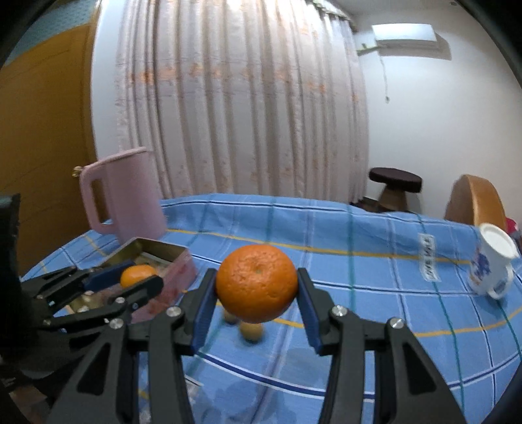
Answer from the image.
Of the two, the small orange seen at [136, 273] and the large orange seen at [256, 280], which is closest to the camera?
Looks like the large orange.

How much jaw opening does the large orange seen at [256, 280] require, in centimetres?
About 4.4 cm across.

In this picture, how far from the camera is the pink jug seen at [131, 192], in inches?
About 14.4 in.

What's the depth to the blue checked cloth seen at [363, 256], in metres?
It's about 0.300 m away.

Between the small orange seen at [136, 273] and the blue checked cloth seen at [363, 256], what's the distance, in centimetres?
Best guess: 32.5 cm.

